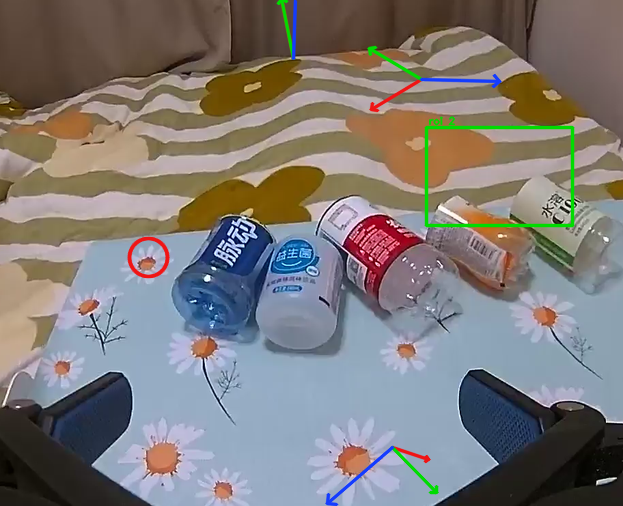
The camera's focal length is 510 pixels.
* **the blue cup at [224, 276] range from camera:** 38.0 cm
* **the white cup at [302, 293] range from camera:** 35.8 cm
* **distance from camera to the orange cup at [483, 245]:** 40.2 cm
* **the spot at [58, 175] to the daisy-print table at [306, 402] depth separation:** 58.7 cm
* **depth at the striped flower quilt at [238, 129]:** 107.5 cm
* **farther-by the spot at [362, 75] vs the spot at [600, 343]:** 86.4 cm
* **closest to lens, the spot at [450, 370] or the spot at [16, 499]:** the spot at [16, 499]
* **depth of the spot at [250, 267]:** 39.4 cm
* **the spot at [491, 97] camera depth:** 111.1 cm
